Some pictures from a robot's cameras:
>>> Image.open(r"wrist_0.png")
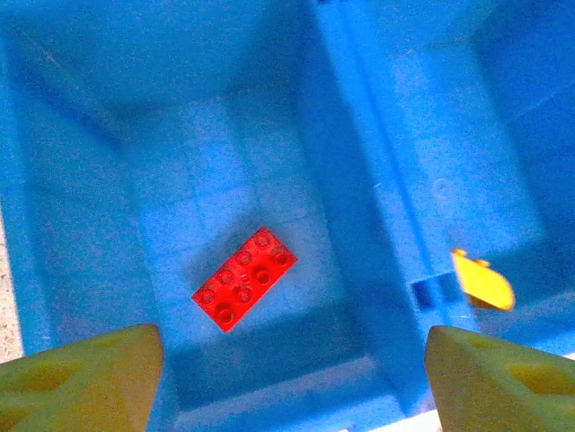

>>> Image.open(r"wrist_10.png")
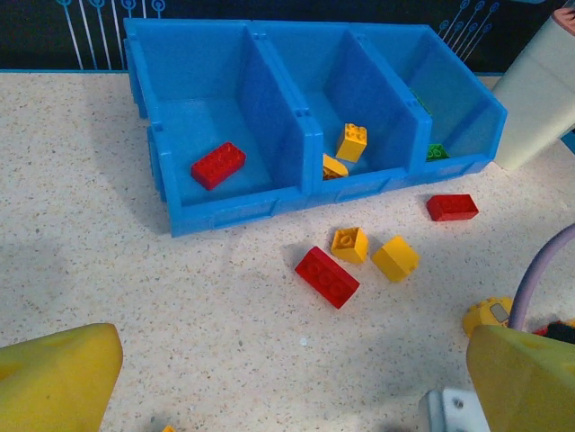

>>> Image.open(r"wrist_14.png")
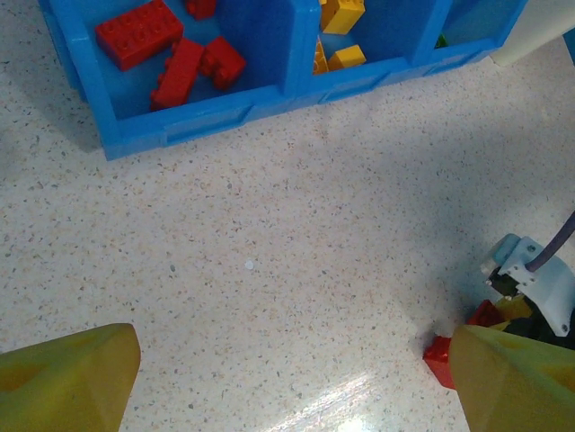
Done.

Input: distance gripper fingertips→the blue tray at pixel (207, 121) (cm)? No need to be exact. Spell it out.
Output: twenty-two centimetres
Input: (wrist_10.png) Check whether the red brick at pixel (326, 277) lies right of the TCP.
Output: yes
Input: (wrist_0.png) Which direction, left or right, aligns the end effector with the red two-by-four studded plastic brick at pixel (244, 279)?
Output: left
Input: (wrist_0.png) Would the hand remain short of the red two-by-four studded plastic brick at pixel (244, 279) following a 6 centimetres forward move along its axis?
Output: yes
